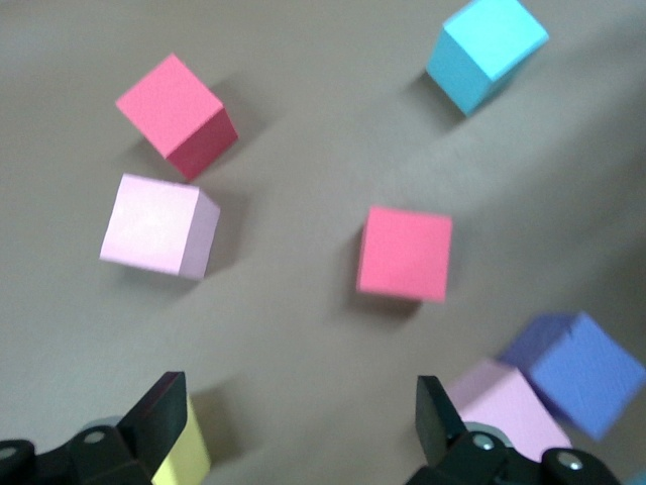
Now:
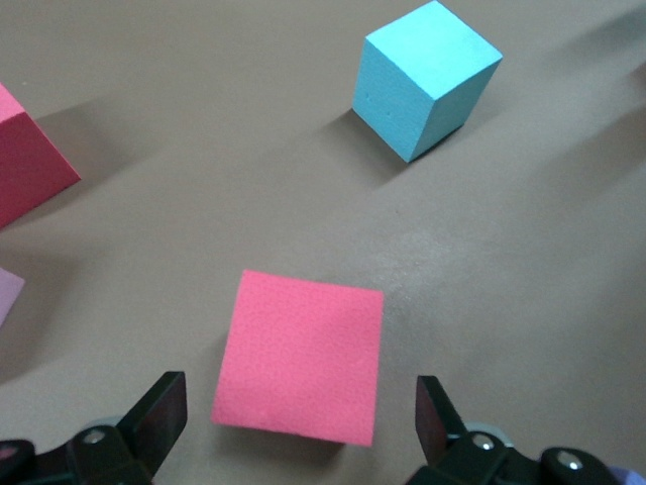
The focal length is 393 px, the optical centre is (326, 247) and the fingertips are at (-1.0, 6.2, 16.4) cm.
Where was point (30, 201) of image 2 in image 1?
[212, 157]
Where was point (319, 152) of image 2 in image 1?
[401, 109]
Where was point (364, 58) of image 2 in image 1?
[440, 41]
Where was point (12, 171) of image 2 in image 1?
[209, 141]
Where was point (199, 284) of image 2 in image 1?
[327, 207]
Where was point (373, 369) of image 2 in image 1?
[445, 262]
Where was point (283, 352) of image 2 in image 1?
[395, 253]
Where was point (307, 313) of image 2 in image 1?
[407, 231]
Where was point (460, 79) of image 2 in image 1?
[513, 58]
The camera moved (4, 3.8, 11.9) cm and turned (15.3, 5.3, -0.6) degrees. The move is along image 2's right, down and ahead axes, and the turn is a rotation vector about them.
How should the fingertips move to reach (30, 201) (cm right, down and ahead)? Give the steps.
In image 1: (212, 157)
Lens distortion: small
Without the rotation = (212, 157) rotated by (-15.3, -5.3, 0.6) degrees = (175, 261)
Disparity in x = 175 - 30 = 145 px
Pixels from centre = 175 - 326 = -151 px
Depth = (focal length * move right - pixels from centre * move ahead) / disparity = (393 * 4 - (-151) * 11.9) / 145 = (1572 - (-1796.9)) / 145 = 3368.9 / 145 = 23.2 cm
Right of the camera ≈ -17.7 cm
Down from the camera ≈ -2.7 cm
From the fingertips = (right, down, depth) - fingertips = (-17.7, -2.7, 23.2) - (-1.0, 6.2, 16.4) = (-16.7, -8.9, 6.8) cm
If I closed now, would that point be between the fingertips? no
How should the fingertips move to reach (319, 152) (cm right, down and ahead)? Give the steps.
In image 1: (401, 109)
Lens distortion: small
Without the rotation = (401, 109) rotated by (-15.3, -5.3, 0.6) degrees = (362, 221)
Disparity in y = 221 - 152 = 69 px
Pixels from centre = 221 - 247 = -26 px
Depth = (focal length * move down - pixels from centre * move ahead) / disparity = (393 * 3.8 - (-26) * 11.9) / 69 = (1493.4 - (-309.4)) / 69 = 1802.8 / 69 = 26.1 cm
Right of the camera = (x - centre x) * depth / focal length = (319 - 326) * 26.1 / 393 = -0.5 cm
Down from the camera = (y - centre y) * depth / focal length = (152 - 247) * 26.1 / 393 = -6.3 cm
From the fingertips = (right, down, depth) - fingertips = (-0.5, -6.3, 26.1) - (-1.0, 6.2, 16.4) = (0.5, -12.5, 9.7) cm
If I closed now, would that point be between the fingertips? no
